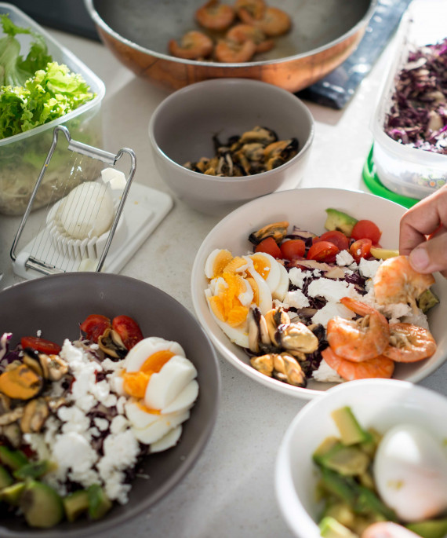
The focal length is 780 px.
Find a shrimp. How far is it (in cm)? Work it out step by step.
Location: (359, 367)
Endpoints: (324, 359), (394, 371)
Apparent size = √((394 − 324)² + (371 − 359)²) = 71 px
True size ≈ 4.6 cm
Depth = focal length × true size ÷ apparent size = 780 × 4.6 ÷ 71 = 50.5 cm
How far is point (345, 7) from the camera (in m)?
0.767
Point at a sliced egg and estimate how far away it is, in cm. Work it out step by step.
Location: (151, 353)
Endpoints: (125, 362), (179, 345)
Apparent size = √((179 − 125)² + (362 − 345)²) = 57 px
True size ≈ 3.6 cm
Depth = focal length × true size ÷ apparent size = 780 × 3.6 ÷ 57 = 49.3 cm
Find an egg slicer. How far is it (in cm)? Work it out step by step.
Location: (85, 212)
Endpoints: (13, 269), (136, 163)
Apparent size = √((136 − 13)² + (269 − 163)²) = 162 px
True size ≈ 12.3 cm
Depth = focal length × true size ÷ apparent size = 780 × 12.3 ÷ 162 = 59.2 cm
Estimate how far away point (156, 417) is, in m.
0.470
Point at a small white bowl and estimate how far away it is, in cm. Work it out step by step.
Location: (226, 121)
Endpoints: (154, 154), (312, 121)
Apparent size = √((312 − 154)² + (154 − 121)²) = 161 px
True size ≈ 13.8 cm
Depth = focal length × true size ÷ apparent size = 780 × 13.8 ÷ 161 = 66.9 cm
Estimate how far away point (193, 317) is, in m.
0.501
